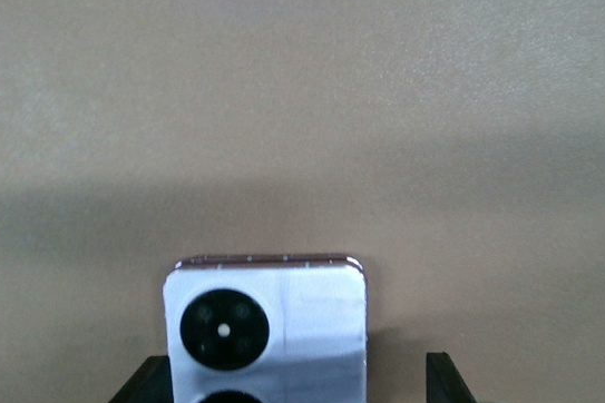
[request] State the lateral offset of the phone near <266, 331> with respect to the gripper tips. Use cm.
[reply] Around 1.1 cm left.
